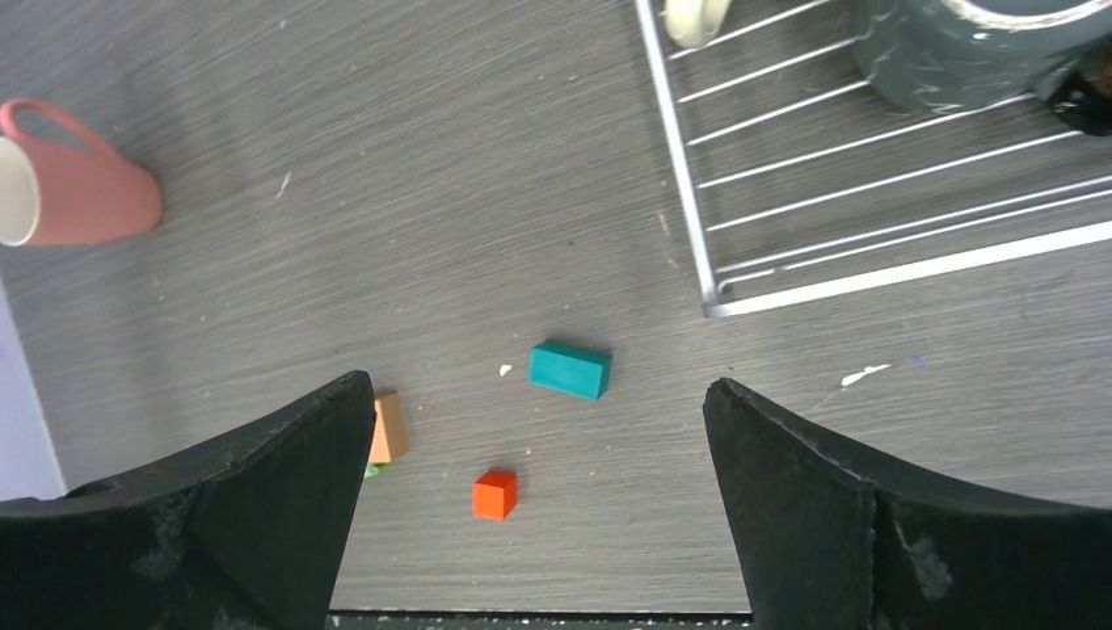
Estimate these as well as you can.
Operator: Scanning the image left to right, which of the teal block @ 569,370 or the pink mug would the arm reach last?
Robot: the teal block
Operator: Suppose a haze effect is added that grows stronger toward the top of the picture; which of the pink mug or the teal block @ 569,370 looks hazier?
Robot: the pink mug
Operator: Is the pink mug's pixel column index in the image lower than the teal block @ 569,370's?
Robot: yes
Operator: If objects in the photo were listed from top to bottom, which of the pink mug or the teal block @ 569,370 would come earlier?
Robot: the pink mug
